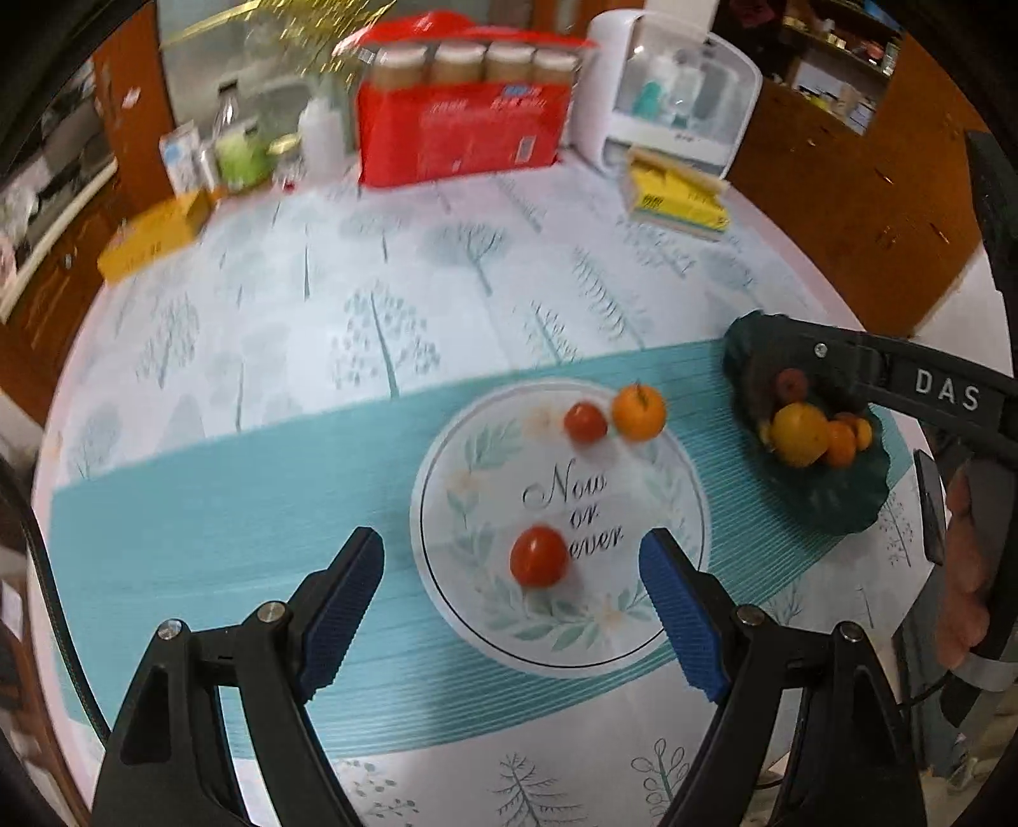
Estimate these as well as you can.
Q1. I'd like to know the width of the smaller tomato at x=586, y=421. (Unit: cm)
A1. A gripper closing on the smaller tomato at x=586, y=421 needs an opening of about 2.8cm.

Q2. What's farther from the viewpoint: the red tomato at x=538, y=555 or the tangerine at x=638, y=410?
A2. Of the red tomato at x=538, y=555 and the tangerine at x=638, y=410, the one farther from the camera is the tangerine.

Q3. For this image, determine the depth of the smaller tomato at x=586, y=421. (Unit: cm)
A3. Measured from the camera, the smaller tomato at x=586, y=421 is 24.9cm away.

